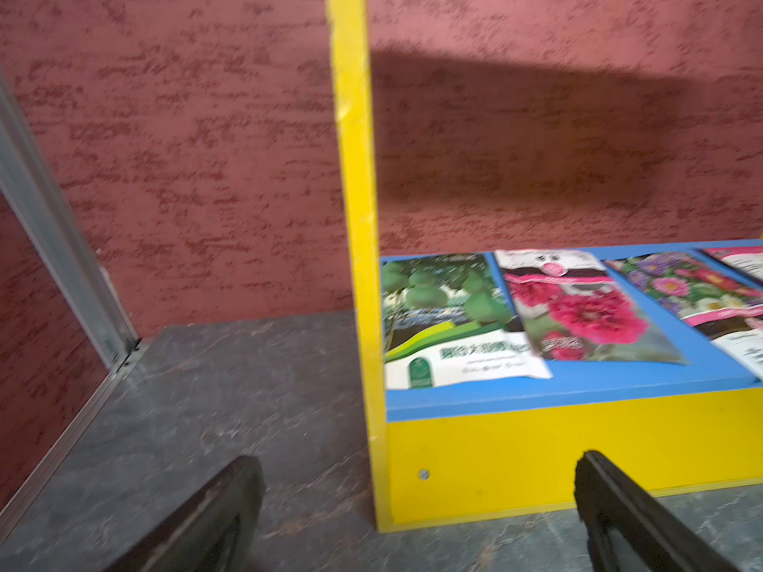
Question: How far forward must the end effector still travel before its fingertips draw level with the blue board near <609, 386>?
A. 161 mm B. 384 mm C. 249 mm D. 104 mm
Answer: D

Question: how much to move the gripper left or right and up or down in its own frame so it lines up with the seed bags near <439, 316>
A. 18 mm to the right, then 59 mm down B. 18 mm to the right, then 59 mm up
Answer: A

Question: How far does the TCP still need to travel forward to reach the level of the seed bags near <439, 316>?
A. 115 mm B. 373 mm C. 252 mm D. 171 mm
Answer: D

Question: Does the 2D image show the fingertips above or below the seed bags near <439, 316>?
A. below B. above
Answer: A

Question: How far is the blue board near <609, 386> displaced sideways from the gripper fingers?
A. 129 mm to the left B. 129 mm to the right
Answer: B

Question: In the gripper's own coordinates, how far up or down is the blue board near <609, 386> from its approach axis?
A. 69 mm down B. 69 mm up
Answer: A

